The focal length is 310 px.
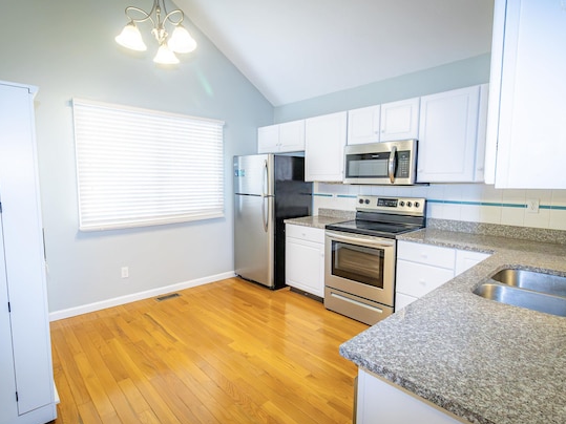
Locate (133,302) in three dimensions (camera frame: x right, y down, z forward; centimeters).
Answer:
(-167, 102, 337)

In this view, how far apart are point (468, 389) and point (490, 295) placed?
91 cm

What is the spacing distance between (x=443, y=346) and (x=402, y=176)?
223 cm

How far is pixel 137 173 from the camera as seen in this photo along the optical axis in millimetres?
3295

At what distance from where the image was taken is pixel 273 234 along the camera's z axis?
3.73 metres

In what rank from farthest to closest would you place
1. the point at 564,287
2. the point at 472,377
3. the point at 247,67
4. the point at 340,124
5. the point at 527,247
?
the point at 247,67 > the point at 340,124 > the point at 527,247 > the point at 564,287 > the point at 472,377

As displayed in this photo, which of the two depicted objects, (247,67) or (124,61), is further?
(247,67)

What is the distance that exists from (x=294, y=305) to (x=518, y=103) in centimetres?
300

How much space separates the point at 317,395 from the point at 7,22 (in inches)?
148

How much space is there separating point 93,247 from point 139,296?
758 mm

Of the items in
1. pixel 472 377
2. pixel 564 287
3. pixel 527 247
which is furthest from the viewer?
pixel 527 247

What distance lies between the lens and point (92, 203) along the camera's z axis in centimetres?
302

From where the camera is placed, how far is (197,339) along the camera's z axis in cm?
267

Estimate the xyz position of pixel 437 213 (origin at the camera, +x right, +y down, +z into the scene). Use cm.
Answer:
(150, 2, 311)

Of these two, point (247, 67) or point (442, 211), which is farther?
point (247, 67)

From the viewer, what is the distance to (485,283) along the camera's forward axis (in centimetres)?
144

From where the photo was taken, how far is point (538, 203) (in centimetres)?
257

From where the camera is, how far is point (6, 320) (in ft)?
5.15

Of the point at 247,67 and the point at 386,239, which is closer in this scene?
the point at 386,239

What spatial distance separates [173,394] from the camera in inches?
78.3

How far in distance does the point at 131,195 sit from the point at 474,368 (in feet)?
10.8

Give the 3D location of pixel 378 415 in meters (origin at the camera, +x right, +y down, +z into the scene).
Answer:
(0.25, 0.55, 0.84)

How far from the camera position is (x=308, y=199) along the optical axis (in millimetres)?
4130
